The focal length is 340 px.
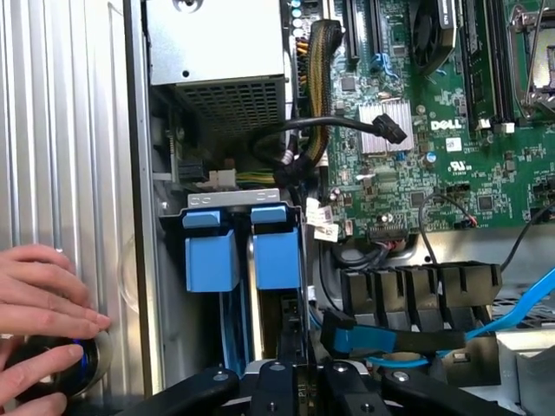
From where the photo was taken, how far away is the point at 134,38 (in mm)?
157

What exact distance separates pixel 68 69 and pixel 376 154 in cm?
31.7

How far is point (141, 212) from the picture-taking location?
153 millimetres

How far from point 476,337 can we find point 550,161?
18.9cm

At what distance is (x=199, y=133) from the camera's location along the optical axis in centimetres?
20.1

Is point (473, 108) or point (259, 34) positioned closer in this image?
point (259, 34)

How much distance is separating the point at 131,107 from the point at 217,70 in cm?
4.3

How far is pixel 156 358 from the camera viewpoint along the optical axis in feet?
0.495

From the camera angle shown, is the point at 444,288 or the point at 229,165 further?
the point at 229,165

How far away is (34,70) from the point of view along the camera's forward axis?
343mm

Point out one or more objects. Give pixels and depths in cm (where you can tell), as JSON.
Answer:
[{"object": "disk", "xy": [277, 256], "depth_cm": 16.4}, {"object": "metal drive cage", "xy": [233, 201], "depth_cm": 16.5}, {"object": "blue data cable", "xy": [512, 312]}]

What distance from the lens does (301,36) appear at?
282 millimetres

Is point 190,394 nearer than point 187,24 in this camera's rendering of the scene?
Yes

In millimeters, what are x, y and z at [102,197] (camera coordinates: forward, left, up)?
(335, 172, 15)

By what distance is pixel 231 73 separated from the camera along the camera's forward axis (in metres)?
0.159

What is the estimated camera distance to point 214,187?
0.721 feet

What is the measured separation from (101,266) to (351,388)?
306 millimetres

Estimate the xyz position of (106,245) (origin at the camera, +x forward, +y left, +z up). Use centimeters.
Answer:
(33.3, 16.7, -3.3)
